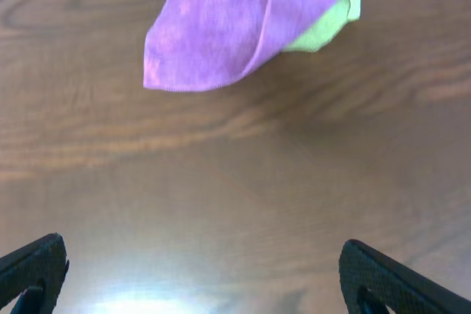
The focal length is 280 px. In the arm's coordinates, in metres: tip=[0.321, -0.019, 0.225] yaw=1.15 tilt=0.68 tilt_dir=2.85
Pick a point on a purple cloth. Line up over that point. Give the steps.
Purple cloth: at (216, 39)
Spot straight below the gripper: (222, 237)
Error right in the image ≈ -0.003 m
Error up in the image ≈ 0.211 m
Image right, in the arm's axes = (cos(yaw), sin(yaw)) = (cos(1.15), sin(1.15)) = (0.408, 0.913)
Image up, in the arm's axes = (-sin(yaw), cos(yaw)) = (-0.913, 0.408)
Move = error right × image right + error up × image up = -0.003 × (0.408, 0.913) + 0.211 × (-0.913, 0.408) = (-0.194, 0.083) m
New position = tip + move = (0.321, -0.019) + (-0.194, 0.083) = (0.127, 0.064) m
Length of the move = √((-0.194)² + 0.083²) = 0.211 m
Lined up before moving (within 0.02 m)? 0.211 ≥ 0.02, so no
